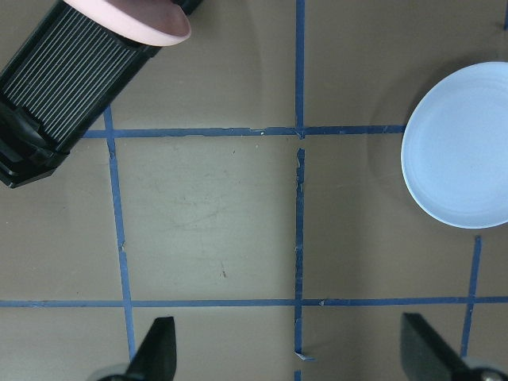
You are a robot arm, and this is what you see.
**how much do we translate the arm in the plane perpendicular to the gripper's axis to target the plate near [464, 147]
Use a full sentence.**
In the plane at right angles to the fingers, the tool must move to align with the plate near [464, 147] by 0.247 m right and 0.079 m up.

**Would moving the gripper 0.2 m in its pointing direction leave it still before the plate near [464, 147]?**
yes

